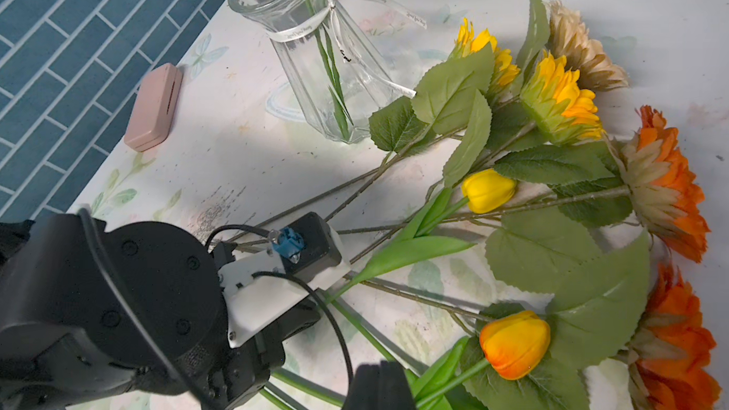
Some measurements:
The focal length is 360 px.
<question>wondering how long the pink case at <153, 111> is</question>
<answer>Estimated 6.1 inches.</answer>
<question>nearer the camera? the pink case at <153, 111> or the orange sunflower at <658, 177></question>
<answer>The orange sunflower, I think.</answer>
